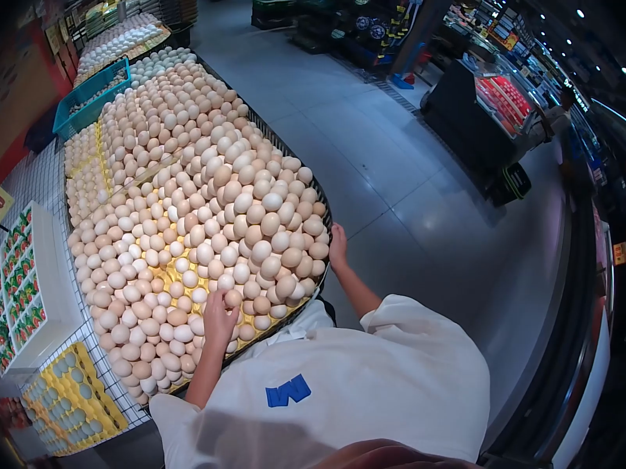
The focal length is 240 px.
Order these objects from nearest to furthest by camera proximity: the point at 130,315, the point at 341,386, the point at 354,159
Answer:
the point at 341,386 < the point at 130,315 < the point at 354,159

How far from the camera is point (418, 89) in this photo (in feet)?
8.45

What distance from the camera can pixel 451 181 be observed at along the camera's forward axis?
2.04m

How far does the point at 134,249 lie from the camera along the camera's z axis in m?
0.55

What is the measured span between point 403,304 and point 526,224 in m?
2.44

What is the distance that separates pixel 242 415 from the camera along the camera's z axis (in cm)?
20.7

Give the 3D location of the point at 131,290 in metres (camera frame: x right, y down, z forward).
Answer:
(-0.450, 0.136, 0.457)

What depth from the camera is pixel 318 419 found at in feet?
0.59

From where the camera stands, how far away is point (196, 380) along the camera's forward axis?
0.37 meters

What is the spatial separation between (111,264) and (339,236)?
61.8 centimetres

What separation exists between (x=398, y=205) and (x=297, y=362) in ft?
5.67

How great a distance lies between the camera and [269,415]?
0.20 meters

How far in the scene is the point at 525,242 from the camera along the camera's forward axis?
1671 millimetres

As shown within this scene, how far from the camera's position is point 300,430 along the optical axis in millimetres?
171

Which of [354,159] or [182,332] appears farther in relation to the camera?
[354,159]

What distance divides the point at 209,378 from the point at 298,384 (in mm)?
246

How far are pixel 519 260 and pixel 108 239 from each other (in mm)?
2836

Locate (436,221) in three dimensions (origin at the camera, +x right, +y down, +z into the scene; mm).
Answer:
(1127, -123, 1980)

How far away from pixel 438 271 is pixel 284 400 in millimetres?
2121

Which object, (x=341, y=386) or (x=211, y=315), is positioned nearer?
(x=341, y=386)

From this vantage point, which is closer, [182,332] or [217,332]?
[217,332]

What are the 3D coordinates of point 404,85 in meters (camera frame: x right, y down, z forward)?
(1.168, -1.911, 2.463)

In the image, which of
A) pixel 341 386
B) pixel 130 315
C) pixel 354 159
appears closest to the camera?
pixel 341 386
